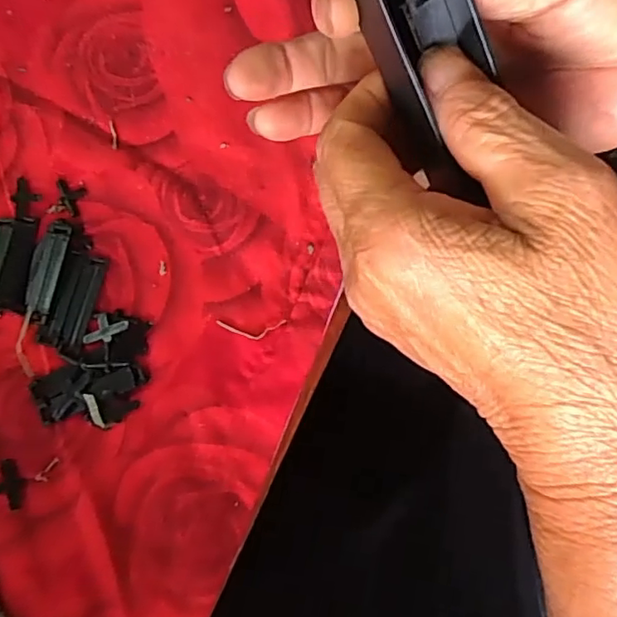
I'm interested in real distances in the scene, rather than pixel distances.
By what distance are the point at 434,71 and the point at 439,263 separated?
62mm

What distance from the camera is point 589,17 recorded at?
0.17 metres

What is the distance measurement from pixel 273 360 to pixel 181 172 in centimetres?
10.4

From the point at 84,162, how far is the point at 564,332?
23.4cm

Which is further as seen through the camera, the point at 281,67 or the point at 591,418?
the point at 281,67

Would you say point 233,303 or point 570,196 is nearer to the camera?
point 570,196

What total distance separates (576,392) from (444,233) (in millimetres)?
50

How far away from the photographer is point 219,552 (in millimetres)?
230

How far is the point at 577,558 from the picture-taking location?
0.15m

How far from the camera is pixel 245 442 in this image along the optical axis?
24.3cm

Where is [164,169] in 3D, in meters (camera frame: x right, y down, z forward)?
(-0.070, -0.068, 0.277)

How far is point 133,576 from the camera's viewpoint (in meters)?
0.23

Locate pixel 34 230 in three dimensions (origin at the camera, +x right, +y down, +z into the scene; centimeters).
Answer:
(-12.8, -3.7, 26.6)

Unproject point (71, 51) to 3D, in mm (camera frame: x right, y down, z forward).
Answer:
(-122, -132, 293)

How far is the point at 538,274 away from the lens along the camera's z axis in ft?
0.45

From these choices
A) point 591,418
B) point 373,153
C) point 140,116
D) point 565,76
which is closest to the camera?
point 591,418

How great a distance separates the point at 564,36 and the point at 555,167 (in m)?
0.07

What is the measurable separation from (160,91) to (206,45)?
1.42 inches

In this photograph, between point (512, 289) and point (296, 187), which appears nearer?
point (512, 289)

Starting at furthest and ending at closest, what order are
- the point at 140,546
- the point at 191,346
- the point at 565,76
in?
1. the point at 191,346
2. the point at 140,546
3. the point at 565,76

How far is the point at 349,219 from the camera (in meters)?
0.16

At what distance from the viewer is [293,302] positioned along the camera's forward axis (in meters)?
0.26

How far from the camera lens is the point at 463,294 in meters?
0.14
